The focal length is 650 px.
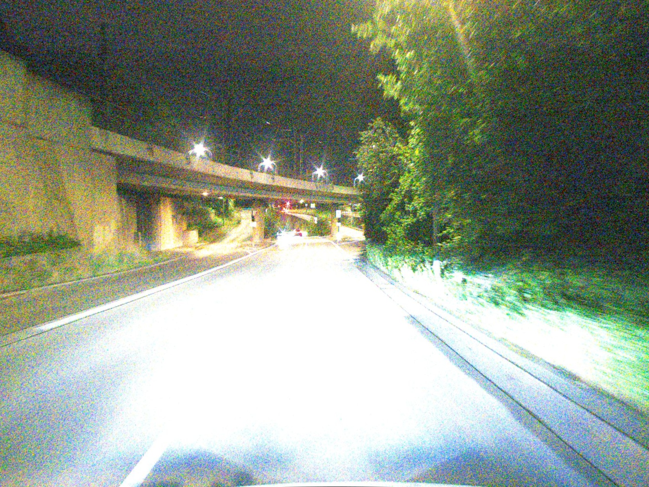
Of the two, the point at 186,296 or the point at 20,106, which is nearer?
the point at 186,296

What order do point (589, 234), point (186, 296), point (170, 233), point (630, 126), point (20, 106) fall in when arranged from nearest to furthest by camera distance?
point (630, 126)
point (589, 234)
point (186, 296)
point (20, 106)
point (170, 233)

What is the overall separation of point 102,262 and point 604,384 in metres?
22.3

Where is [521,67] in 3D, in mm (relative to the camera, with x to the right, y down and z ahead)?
(3034, -2571, 10010)

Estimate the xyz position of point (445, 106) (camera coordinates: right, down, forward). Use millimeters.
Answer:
(2258, -2415, 12110)

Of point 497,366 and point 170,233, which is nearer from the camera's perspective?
point 497,366

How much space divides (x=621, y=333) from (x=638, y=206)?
4034 millimetres

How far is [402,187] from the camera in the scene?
74.2ft

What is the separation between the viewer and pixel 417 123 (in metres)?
13.3

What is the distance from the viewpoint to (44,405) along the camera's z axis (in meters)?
6.06

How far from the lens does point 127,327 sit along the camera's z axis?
445 inches

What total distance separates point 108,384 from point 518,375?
4.52m

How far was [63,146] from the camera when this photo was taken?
26.5 m

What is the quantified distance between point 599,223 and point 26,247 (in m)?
18.5

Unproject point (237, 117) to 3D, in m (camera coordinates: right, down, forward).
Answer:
(-9.08, -12.51, 68.15)

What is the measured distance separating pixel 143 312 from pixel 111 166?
21461 millimetres

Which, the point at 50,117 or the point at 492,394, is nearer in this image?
the point at 492,394

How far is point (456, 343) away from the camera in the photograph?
9726mm

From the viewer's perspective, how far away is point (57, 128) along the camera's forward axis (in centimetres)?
2601

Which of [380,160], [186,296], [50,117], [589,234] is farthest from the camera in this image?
[380,160]

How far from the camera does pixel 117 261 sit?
2843 centimetres

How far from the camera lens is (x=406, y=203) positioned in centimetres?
2320

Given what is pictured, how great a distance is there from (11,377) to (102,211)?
25906 mm
